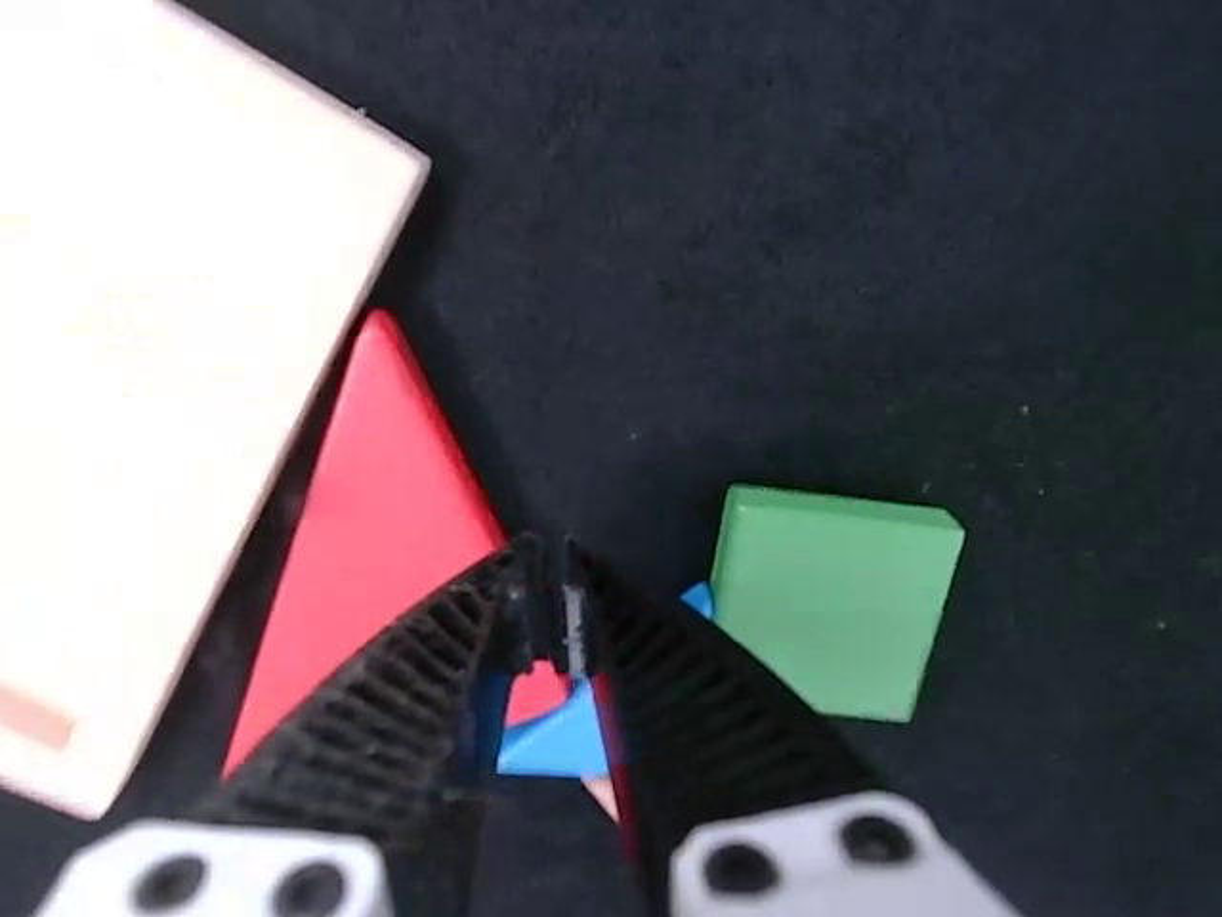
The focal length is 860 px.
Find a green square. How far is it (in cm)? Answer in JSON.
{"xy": [839, 598], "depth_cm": 13.9}
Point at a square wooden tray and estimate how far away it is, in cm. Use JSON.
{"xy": [174, 308], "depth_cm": 12.7}
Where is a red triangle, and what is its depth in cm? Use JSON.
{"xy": [365, 554], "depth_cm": 14.3}
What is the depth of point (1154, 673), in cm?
15.7
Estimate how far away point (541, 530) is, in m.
0.143
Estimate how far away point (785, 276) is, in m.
0.130
